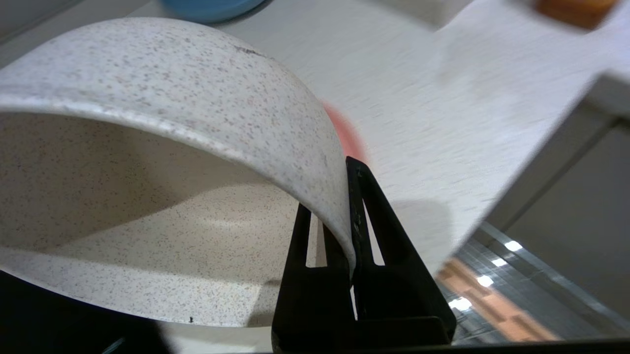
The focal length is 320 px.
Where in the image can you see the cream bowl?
(162, 162)

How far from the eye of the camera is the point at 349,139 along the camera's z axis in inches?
12.14

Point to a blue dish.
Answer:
(212, 8)

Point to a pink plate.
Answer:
[347,137]

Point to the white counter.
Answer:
(443, 113)
